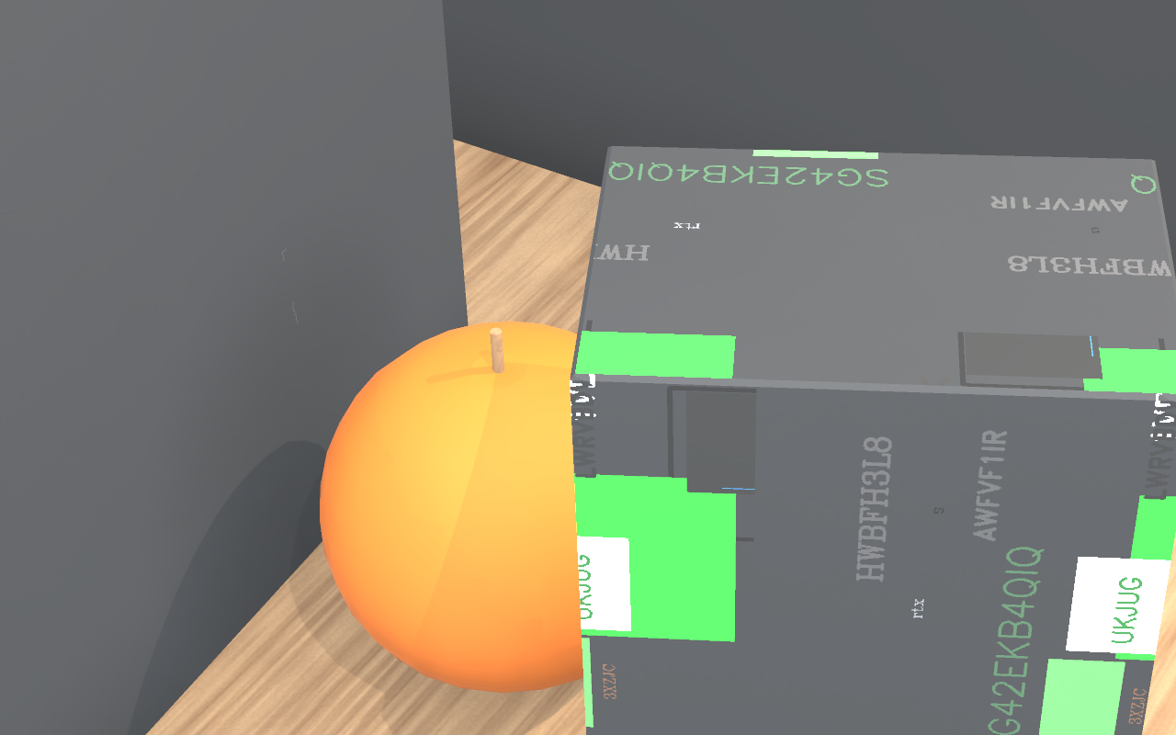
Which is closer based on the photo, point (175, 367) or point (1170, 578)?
point (175, 367)

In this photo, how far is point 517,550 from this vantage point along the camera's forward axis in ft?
1.551

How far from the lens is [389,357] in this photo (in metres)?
0.568

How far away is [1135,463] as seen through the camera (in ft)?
1.140

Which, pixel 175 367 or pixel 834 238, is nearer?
pixel 834 238

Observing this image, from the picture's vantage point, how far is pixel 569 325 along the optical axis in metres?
0.629

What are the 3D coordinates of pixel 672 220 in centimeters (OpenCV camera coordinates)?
(1.4, -2.4, 37.9)

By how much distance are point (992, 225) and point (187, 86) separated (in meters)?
0.172

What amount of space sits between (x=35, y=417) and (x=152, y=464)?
45 mm

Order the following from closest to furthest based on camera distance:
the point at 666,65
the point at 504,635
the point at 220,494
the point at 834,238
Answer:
the point at 834,238, the point at 504,635, the point at 220,494, the point at 666,65

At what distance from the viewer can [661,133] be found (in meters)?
0.676

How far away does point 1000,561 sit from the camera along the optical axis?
14.26 inches

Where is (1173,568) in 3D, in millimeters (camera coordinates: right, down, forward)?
(138, 47, 546)

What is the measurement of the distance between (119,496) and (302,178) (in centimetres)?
8.2

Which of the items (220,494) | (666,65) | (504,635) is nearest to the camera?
(504,635)

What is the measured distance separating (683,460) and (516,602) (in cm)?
12.8

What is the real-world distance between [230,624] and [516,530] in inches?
3.78

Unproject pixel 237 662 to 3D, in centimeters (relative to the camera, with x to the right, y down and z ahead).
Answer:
(-8.0, 6.8, 53.1)

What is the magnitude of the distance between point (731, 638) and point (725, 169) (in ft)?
0.258

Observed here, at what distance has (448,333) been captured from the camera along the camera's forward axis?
51.1 centimetres

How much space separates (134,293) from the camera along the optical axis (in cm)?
46.5

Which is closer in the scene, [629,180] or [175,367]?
[629,180]

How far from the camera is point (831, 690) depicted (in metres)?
0.383
